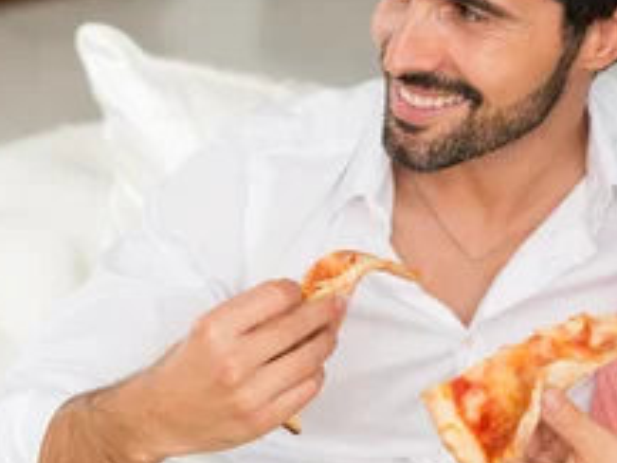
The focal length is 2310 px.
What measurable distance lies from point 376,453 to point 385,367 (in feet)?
0.26

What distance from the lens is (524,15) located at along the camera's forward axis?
2.03 meters

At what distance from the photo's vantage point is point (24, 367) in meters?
2.01

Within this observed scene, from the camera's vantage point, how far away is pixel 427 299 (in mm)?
2035

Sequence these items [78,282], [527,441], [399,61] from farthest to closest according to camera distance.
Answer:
[78,282] → [399,61] → [527,441]

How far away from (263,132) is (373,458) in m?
0.32

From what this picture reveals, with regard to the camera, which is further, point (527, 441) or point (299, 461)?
point (299, 461)

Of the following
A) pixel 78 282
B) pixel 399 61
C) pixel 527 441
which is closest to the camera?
pixel 527 441

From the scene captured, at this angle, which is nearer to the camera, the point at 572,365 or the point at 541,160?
the point at 572,365

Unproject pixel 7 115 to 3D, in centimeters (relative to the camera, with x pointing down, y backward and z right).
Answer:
(-25, -499, -65)

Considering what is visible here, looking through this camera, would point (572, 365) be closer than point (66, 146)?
Yes

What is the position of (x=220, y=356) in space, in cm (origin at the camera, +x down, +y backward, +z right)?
(9, -173, -7)

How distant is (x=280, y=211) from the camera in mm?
2093

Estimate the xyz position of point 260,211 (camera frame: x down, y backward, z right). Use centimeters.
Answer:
(-2, -210, -4)

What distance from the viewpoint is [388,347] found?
2.07m

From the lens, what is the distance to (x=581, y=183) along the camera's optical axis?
6.93 ft

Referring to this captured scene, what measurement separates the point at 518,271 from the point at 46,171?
0.68 meters

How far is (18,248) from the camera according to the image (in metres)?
2.39

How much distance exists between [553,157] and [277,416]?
1.61 ft

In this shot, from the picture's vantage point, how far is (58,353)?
2.01 m

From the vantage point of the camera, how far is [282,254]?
2.09 metres

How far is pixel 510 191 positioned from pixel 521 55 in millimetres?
138

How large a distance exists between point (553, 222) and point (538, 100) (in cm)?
11
